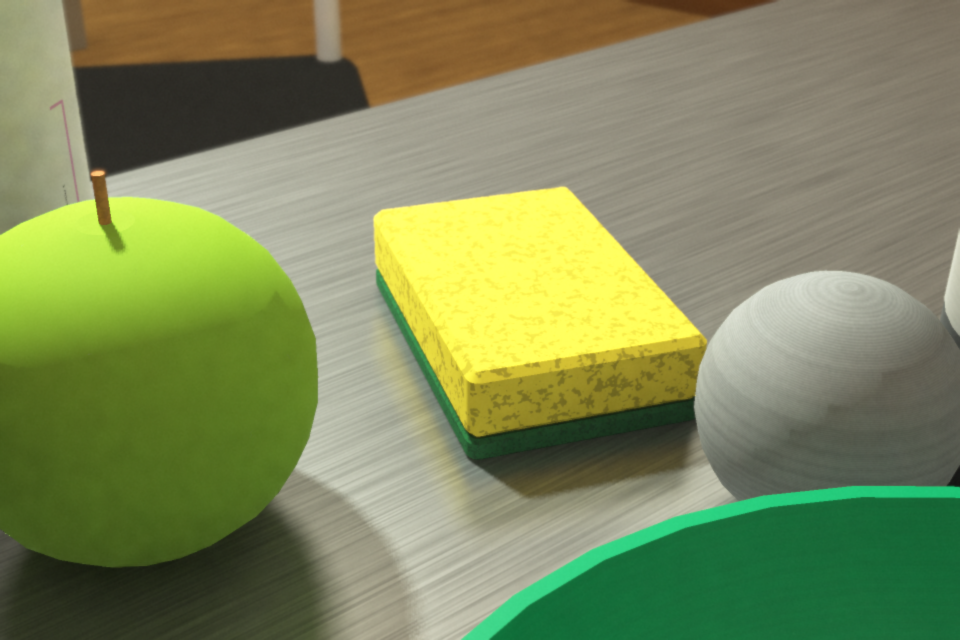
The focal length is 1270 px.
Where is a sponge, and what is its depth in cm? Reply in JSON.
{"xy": [533, 322], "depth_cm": 30.8}
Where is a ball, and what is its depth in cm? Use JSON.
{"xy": [829, 389], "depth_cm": 24.4}
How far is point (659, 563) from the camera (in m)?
0.198
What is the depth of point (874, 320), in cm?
24.9
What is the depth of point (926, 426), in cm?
24.5
